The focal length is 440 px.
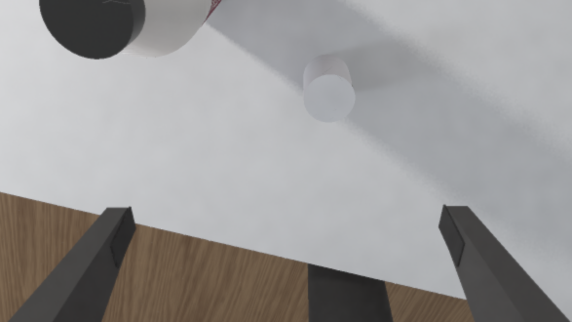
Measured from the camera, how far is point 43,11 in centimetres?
14.3

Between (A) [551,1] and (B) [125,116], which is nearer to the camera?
(A) [551,1]

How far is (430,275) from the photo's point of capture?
1.349ft

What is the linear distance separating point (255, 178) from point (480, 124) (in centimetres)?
17.8

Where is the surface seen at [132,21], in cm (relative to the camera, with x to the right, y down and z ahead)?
(-5.0, -4.5, 14.4)

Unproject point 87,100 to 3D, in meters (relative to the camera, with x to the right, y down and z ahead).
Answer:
(-0.148, -0.045, 0.332)

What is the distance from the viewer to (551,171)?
35.1 cm

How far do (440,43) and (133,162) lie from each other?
0.815 ft

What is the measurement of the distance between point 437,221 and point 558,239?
0.11 m

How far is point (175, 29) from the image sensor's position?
0.592 ft

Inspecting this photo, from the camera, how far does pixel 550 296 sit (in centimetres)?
42.0

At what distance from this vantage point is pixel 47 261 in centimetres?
128.8

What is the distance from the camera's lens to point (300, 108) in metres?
0.33

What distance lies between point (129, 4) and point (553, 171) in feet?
1.12

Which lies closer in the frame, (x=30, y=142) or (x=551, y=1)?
(x=551, y=1)

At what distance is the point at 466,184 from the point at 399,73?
0.374ft

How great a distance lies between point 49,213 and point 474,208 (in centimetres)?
115.1

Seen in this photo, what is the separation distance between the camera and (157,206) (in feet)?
1.25

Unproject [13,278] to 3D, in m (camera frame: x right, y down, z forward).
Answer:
(-0.816, 0.351, 1.326)

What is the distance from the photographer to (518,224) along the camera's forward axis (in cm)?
37.8
